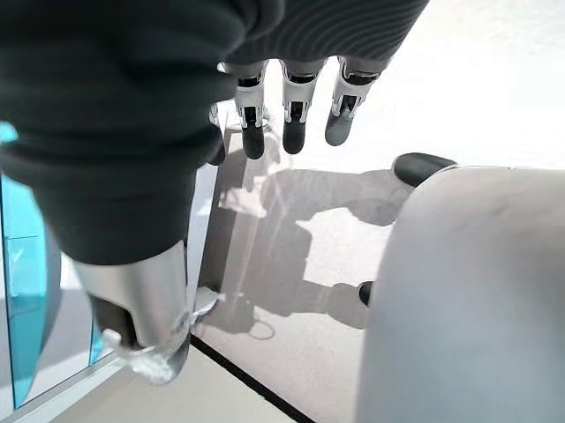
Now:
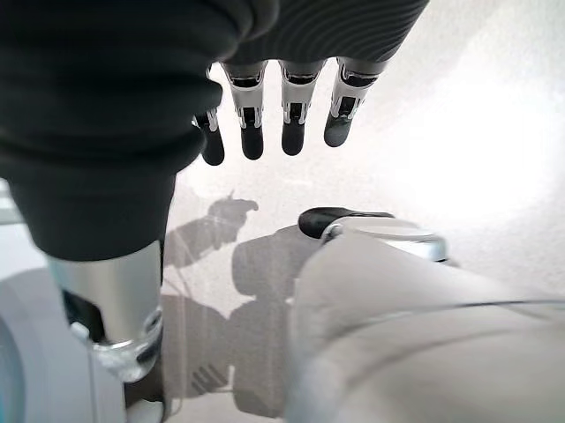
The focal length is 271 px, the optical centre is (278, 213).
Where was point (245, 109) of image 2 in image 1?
on the gripper
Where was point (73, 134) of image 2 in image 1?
on the gripper
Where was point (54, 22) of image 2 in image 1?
on the gripper
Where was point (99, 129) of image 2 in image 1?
on the gripper
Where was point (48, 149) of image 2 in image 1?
on the gripper
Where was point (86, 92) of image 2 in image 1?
on the gripper
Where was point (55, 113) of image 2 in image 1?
on the gripper
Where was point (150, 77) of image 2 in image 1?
on the gripper
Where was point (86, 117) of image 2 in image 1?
on the gripper
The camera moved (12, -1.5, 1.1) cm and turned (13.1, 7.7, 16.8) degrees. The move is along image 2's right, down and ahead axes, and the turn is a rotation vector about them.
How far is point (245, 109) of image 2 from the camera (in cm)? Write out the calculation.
In image 1: it moves with the camera, so can't triangulate
Depth ~ 12.0 cm
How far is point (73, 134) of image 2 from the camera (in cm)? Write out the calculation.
In image 1: it moves with the camera, so can't triangulate
Depth ~ 3.6 cm
